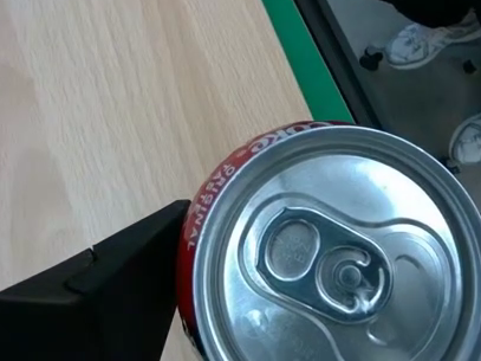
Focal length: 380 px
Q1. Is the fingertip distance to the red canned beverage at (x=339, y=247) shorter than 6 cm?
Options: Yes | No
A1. Yes

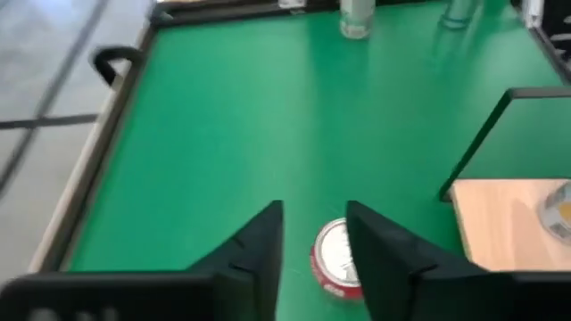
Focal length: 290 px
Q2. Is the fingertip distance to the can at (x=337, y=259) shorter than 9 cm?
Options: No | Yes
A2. No

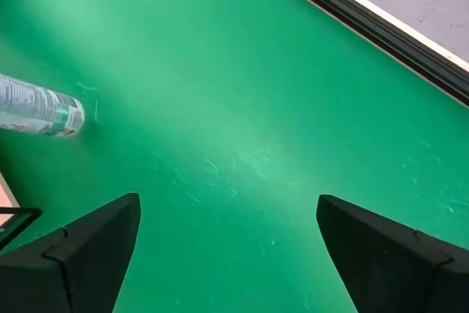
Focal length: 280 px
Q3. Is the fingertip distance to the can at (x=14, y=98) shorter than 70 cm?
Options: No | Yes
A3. Yes

